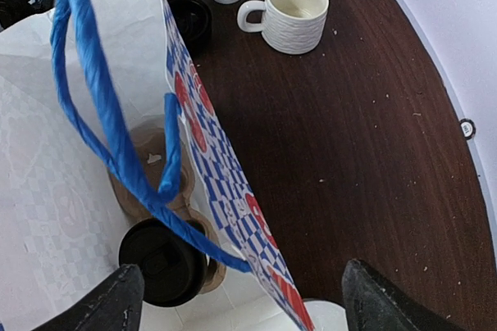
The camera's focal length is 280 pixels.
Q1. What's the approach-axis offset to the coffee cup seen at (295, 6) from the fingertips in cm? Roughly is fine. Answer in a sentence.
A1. Projected onto the approach axis, the distance from the fingertips to the coffee cup seen at (295, 6) comes to 41 cm.

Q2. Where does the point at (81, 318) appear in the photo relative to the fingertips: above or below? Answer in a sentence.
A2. In the photo, the point at (81, 318) is below the fingertips.

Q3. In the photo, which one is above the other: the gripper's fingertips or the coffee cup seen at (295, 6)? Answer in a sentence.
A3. The coffee cup seen at (295, 6) appears above the gripper's fingertips in the photo.

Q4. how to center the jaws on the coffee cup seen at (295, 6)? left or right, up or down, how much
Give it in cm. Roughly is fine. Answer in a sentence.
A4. Lining the jaws up with the coffee cup seen at (295, 6) requires a translation of 9 cm right and 11 cm up.

